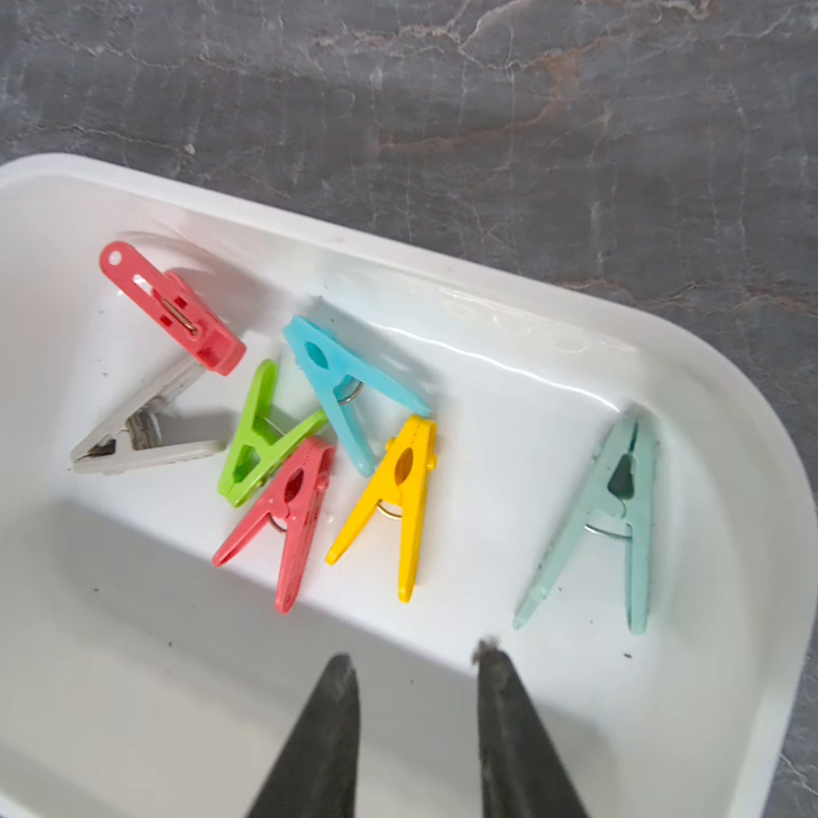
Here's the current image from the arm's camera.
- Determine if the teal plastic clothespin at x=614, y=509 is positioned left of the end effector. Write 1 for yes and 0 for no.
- 0
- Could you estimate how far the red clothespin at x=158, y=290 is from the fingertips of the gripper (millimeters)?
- I estimate 147 millimeters.
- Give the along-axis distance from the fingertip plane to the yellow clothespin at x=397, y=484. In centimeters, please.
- Approx. 8.5 centimeters.
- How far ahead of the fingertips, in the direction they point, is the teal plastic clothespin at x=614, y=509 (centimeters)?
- 7.2 centimeters or so.
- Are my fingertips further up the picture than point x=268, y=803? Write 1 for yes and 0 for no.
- 1.
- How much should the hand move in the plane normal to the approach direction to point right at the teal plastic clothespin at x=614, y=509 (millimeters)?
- Move 61 millimeters to the right and 21 millimeters down.
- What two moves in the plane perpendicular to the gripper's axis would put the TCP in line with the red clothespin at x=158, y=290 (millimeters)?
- In the end effector's frame, pointing the fingers straight at the red clothespin at x=158, y=290 calls for a shift of 84 millimeters to the left and 26 millimeters up.
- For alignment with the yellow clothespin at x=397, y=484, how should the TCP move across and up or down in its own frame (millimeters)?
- To center the yellow clothespin at x=397, y=484 on the tool axis, the gripper moves 4 millimeters to the left and 24 millimeters down.
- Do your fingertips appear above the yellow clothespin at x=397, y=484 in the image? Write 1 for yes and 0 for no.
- 0.
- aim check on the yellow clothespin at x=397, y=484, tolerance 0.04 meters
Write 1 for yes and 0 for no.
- 1
